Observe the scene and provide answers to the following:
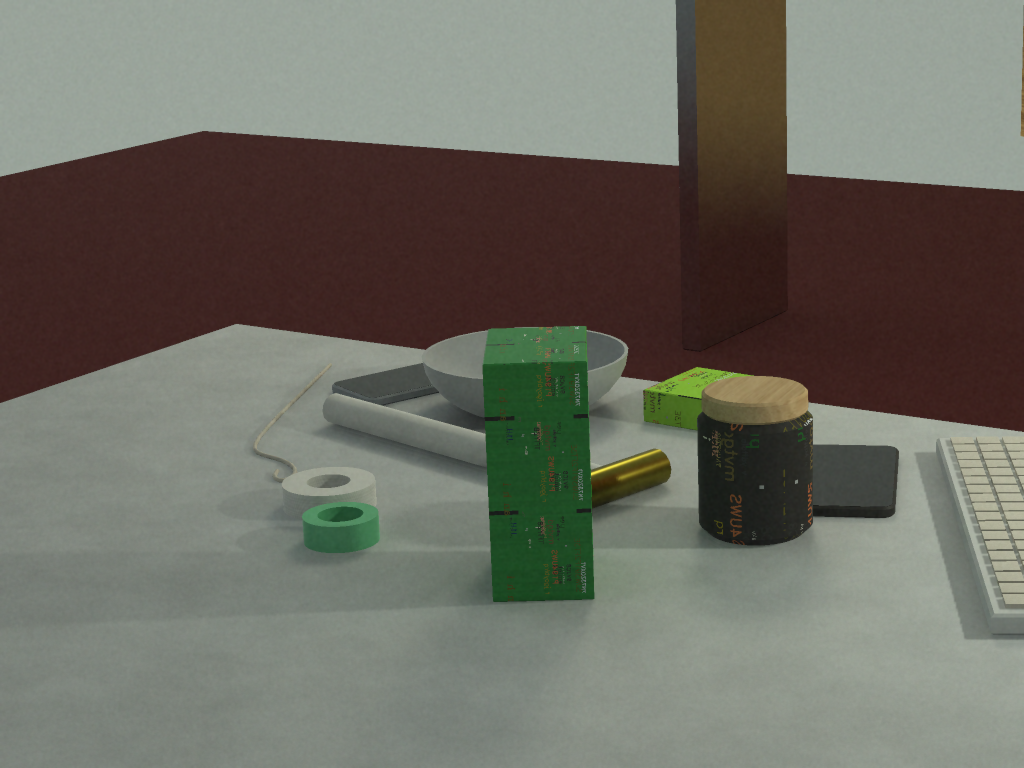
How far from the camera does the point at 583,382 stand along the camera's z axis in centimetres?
133.4

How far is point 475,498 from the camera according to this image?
5.173ft

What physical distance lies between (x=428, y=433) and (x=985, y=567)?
484mm

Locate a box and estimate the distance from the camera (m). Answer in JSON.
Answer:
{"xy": [538, 463], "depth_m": 1.349}

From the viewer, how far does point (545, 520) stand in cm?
135.9

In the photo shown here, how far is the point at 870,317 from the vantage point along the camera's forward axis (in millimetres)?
4839

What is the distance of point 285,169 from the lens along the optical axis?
23.081 feet

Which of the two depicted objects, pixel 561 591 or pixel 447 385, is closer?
pixel 561 591

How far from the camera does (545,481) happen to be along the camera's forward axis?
135.2cm

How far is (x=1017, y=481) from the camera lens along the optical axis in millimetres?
1521

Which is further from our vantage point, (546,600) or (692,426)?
(692,426)

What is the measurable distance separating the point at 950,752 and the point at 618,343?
2.341 feet

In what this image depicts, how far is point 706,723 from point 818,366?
3322 millimetres

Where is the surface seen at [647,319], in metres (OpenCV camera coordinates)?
(0.308, -0.146, 4.903)

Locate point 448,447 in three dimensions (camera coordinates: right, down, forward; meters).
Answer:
(-0.049, 0.049, 1.656)

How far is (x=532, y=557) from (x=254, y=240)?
183.49 inches

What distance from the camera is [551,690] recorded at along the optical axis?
1.239 m

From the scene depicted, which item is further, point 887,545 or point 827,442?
point 827,442
